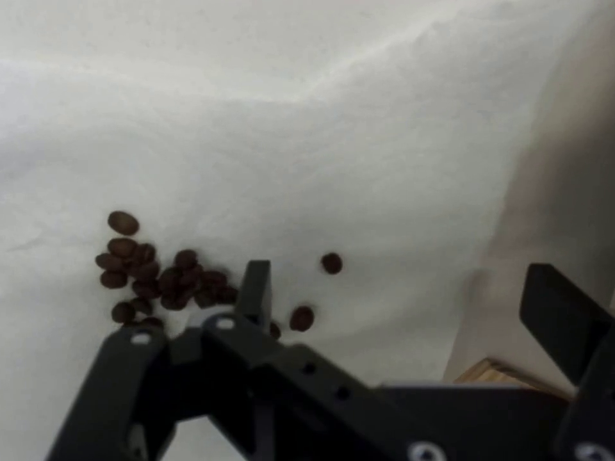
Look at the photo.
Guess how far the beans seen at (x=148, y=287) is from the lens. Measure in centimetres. Roughly 17.7cm
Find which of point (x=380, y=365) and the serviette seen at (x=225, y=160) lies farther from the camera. Point (x=380, y=365)
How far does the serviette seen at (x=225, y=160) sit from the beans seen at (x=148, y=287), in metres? Roughly 0.058m
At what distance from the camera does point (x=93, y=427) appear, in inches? Roughly 3.2in
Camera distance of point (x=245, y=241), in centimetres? Roughly 17.6cm
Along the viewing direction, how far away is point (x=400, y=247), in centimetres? Roughly 18.4cm
